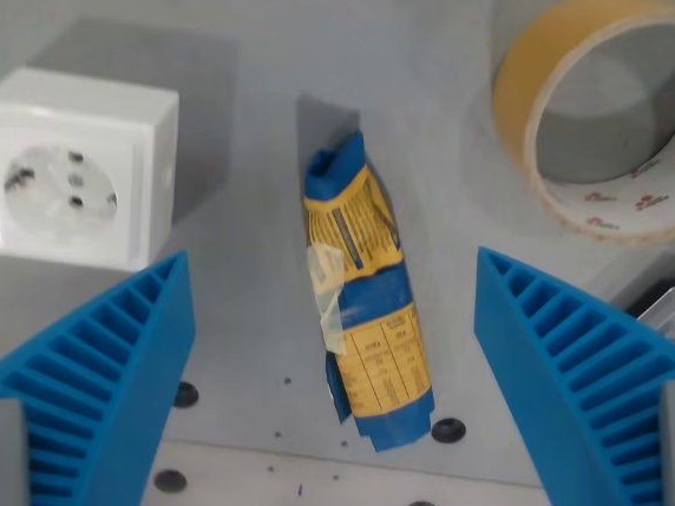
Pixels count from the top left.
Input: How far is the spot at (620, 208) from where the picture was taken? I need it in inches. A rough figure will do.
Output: Approximately 11 inches
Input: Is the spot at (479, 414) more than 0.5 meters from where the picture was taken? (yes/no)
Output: No
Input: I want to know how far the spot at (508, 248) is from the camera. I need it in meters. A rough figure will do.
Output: Approximately 0.33 meters
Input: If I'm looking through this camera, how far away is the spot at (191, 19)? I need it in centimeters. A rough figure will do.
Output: Approximately 28 centimeters
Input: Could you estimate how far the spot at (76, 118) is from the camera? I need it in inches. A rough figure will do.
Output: Approximately 10 inches
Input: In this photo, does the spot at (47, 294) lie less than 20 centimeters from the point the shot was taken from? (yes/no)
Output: No
